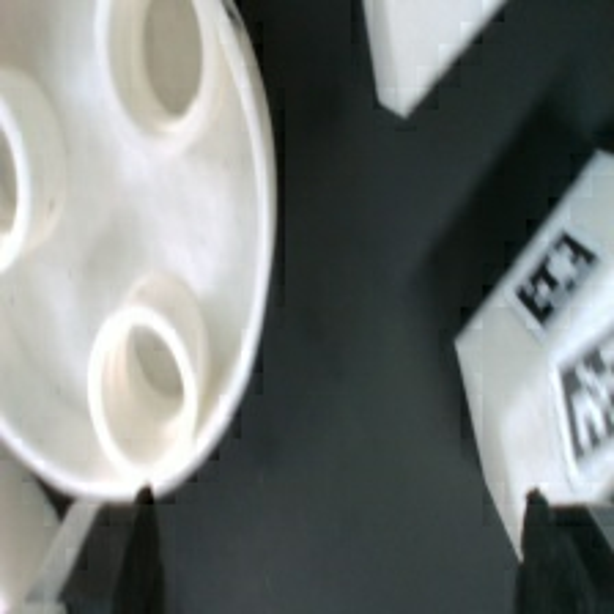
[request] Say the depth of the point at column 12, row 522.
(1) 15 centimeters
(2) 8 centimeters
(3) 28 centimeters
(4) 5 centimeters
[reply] 1
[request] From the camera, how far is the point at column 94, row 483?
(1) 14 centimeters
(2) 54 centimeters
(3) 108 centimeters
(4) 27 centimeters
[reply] 1
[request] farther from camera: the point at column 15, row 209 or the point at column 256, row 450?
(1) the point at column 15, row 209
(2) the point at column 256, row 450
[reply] 2
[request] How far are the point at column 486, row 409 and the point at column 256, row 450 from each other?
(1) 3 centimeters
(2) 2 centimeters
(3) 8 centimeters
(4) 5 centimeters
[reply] 3
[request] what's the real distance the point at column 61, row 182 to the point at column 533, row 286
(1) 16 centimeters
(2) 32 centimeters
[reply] 1
